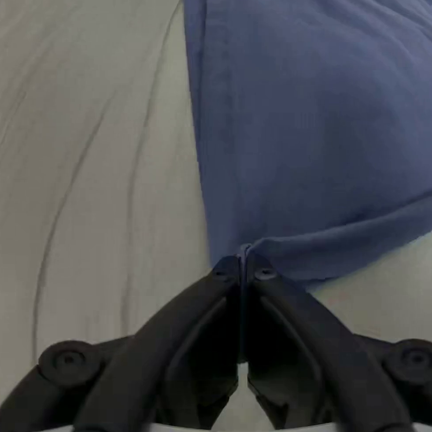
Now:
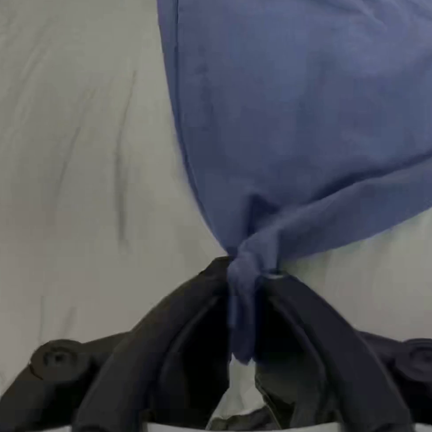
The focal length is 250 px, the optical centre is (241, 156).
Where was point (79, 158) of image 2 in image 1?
[86, 154]
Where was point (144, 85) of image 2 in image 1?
[161, 86]
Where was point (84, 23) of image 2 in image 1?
[101, 9]
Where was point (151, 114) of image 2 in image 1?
[167, 118]
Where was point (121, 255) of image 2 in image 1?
[126, 261]
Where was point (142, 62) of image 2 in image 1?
[161, 61]
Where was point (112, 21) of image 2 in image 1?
[131, 12]
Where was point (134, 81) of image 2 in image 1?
[151, 80]
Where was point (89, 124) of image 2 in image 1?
[99, 119]
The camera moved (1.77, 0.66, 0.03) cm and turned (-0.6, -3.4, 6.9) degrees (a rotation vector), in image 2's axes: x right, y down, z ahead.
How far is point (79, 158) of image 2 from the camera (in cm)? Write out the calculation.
Same point in image 1: (86, 154)
Lens distortion: too large to triangulate
Depth ≈ 13.5 cm
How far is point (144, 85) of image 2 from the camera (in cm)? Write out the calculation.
Same point in image 1: (161, 86)
Lens distortion: too large to triangulate
Depth ≈ 15.7 cm
